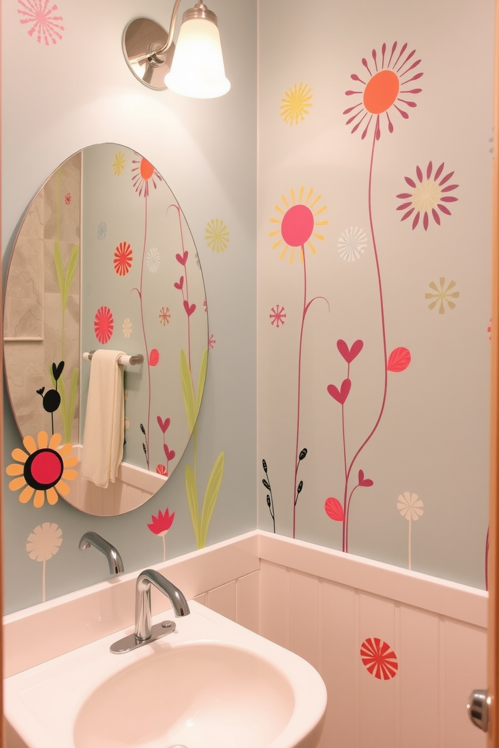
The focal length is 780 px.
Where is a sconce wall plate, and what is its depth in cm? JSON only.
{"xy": [146, 50], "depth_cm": 137.1}
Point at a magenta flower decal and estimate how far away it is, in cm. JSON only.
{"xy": [384, 88], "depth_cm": 139.5}
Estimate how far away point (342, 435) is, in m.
1.477
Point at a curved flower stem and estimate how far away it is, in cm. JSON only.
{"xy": [381, 306], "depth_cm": 141.6}
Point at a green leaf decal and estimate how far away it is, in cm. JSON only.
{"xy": [211, 497], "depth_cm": 153.4}
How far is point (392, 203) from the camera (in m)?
1.394
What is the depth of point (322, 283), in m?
1.503
